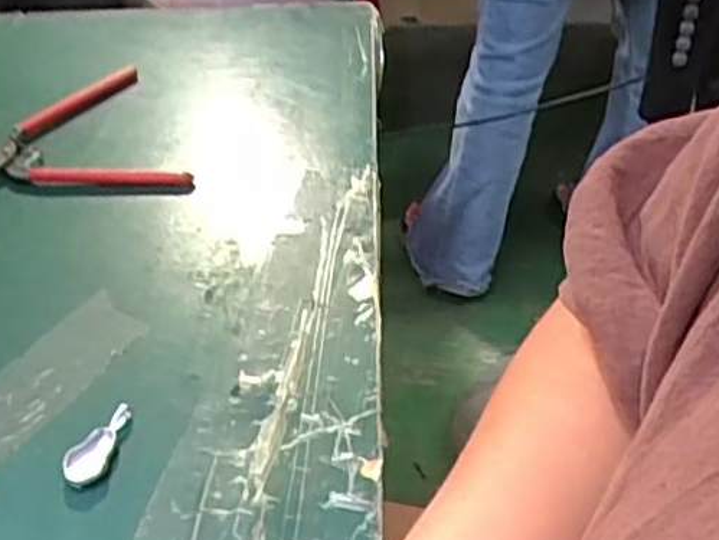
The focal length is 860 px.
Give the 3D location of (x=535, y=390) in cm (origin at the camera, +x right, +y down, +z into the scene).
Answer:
(6.2, 4.3, 30.7)

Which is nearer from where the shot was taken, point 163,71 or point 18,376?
point 18,376

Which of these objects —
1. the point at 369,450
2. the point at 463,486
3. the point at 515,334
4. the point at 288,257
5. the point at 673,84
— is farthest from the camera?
the point at 515,334

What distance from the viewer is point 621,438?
28.5 centimetres

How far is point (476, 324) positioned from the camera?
152.1cm

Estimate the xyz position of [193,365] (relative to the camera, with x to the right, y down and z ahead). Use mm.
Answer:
(-78, 45, 404)

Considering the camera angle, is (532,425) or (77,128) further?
(77,128)

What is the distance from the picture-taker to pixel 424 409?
1.34 meters

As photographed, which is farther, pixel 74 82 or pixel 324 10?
pixel 324 10

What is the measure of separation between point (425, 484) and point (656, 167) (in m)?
1.00

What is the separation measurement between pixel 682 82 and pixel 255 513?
771mm

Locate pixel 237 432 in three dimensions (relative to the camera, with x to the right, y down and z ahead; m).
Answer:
(-0.053, 0.071, 0.373)

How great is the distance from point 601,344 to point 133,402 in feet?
0.69

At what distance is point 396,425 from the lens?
133.2 cm

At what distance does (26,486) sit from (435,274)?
118.5 centimetres

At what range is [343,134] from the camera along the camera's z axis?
21.38 inches

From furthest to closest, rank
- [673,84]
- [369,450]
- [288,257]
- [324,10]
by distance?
[673,84]
[324,10]
[288,257]
[369,450]

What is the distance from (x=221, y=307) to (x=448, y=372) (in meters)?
1.01

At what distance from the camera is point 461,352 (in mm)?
1441

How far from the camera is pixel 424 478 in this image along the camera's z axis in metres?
1.28

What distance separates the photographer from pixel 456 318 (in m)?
1.51

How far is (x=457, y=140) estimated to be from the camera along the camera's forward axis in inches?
51.53

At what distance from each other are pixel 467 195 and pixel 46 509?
1.10m
